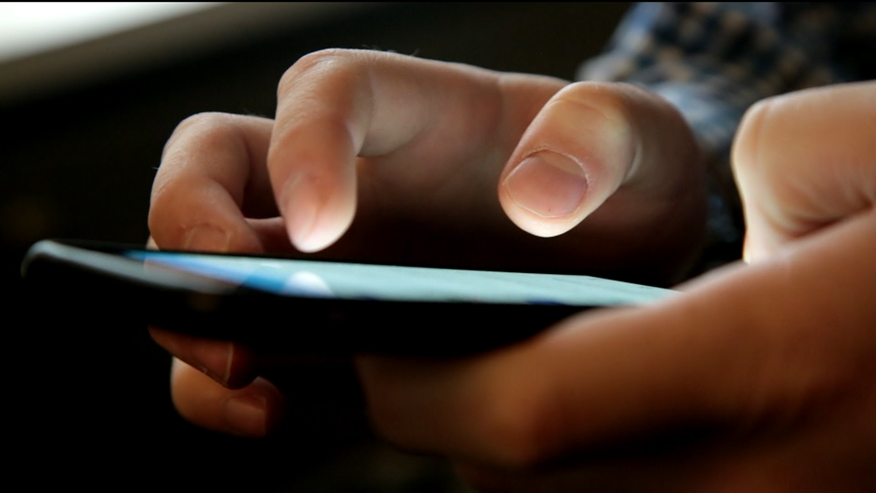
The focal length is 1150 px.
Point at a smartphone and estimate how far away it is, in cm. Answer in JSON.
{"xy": [320, 297], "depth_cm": 19.6}
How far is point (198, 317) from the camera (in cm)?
19.5
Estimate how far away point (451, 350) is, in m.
0.206
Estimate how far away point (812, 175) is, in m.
0.276
